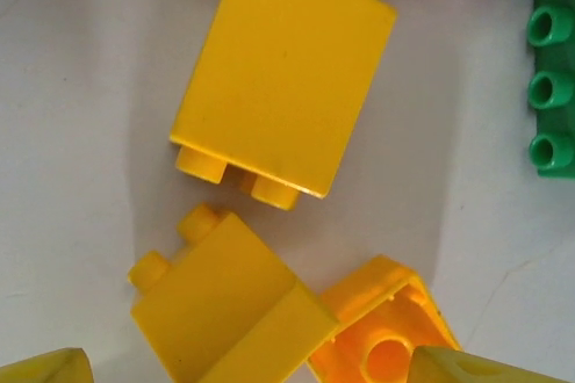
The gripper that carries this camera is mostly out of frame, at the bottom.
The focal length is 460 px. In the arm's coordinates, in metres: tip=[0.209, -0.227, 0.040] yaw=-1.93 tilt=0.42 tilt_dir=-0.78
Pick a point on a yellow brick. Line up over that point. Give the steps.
Yellow brick: at (227, 317)
Where the gripper would land: (249, 371)
Gap right in the picture: about -0.005 m
Gap up in the picture: about 0.013 m
Picture right, in the arm's axes = (cos(yaw), sin(yaw)) = (cos(-1.93), sin(-1.93)) = (-0.352, -0.936)
Picture up, in the arm's axes = (-sin(yaw), cos(yaw)) = (0.936, -0.352)
Move = gap right * picture right + gap up * picture up = -0.005 * (-0.352, -0.936) + 0.013 * (0.936, -0.352) = (0.014, 0.000) m
Target = tip + move = (0.209, -0.227) + (0.014, 0.000) = (0.223, -0.227) m
Length of the move = sqrt(0.014^2 + 0.000^2) = 0.014 m
Lined up before the move (within 0.02 m)? 0.014 < 0.02, so yes
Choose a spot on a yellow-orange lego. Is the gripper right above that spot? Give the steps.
Yellow-orange lego: at (296, 38)
Where the gripper would land: (249, 371)
Gap right in the picture: about 0.008 m
Gap up in the picture: about 0.065 m
Picture right, in the arm's axes = (cos(yaw), sin(yaw)) = (cos(-1.93), sin(-1.93)) = (-0.352, -0.936)
Picture up, in the arm's axes = (-sin(yaw), cos(yaw)) = (0.936, -0.352)
Move = gap right * picture right + gap up * picture up = 0.008 * (-0.352, -0.936) + 0.065 * (0.936, -0.352) = (0.058, -0.030) m
Target = tip + move = (0.209, -0.227) + (0.058, -0.030) = (0.267, -0.257) m
Length of the move = sqrt(0.058^2 + (-0.030)^2) = 0.065 m
Lined up (within 0.02 m)? 0.065 >= 0.02, so no
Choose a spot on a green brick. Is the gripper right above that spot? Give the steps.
Green brick: at (570, 24)
Where the gripper would land: (249, 371)
Gap right in the picture: about 0.083 m
Gap up in the picture: about 0.076 m
Picture right, in the arm's axes = (cos(yaw), sin(yaw)) = (cos(-1.93), sin(-1.93)) = (-0.352, -0.936)
Picture up, in the arm's axes = (-sin(yaw), cos(yaw)) = (0.936, -0.352)
Move = gap right * picture right + gap up * picture up = 0.083 * (-0.352, -0.936) + 0.076 * (0.936, -0.352) = (0.042, -0.104) m
Target = tip + move = (0.209, -0.227) + (0.042, -0.104) = (0.251, -0.331) m
Length of the move = sqrt(0.042^2 + (-0.104)^2) = 0.112 m
Lined up (within 0.02 m)? 0.112 >= 0.02, so no
